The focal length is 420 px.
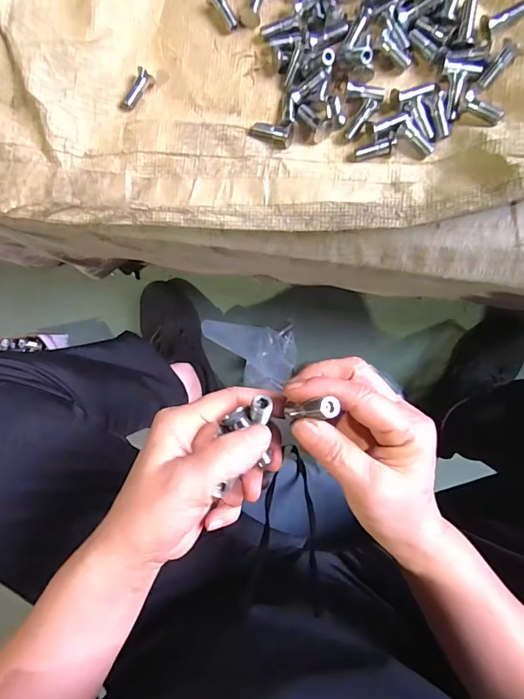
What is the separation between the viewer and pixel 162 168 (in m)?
0.38

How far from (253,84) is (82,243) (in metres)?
0.31

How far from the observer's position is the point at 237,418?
0.24m

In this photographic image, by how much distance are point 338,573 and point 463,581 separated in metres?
0.17

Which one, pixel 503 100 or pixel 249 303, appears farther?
pixel 249 303

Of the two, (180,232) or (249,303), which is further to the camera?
(249,303)

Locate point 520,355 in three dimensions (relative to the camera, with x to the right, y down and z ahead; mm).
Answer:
(390, 10, 639)

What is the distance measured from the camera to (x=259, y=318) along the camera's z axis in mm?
706

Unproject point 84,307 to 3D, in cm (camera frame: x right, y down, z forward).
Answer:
(-31.4, -7.5, 74.8)

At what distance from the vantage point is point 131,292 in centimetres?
72.6

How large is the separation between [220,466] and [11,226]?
0.38 meters

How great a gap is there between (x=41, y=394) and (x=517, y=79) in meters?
0.47

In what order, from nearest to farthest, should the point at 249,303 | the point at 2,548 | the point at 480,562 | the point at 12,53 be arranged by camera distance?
the point at 480,562 < the point at 2,548 < the point at 12,53 < the point at 249,303

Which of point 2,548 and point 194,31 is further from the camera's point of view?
point 194,31

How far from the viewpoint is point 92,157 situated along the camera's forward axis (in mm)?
392

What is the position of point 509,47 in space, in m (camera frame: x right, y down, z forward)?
(0.202, -0.247, 0.346)

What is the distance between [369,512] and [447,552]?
0.06m

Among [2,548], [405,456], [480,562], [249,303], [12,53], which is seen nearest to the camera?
[405,456]

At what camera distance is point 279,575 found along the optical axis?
370 mm

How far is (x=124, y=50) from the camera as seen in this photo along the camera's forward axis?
16.02 inches

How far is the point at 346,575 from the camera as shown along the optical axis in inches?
15.23

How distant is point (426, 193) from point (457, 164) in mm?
33

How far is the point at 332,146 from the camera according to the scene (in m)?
0.38
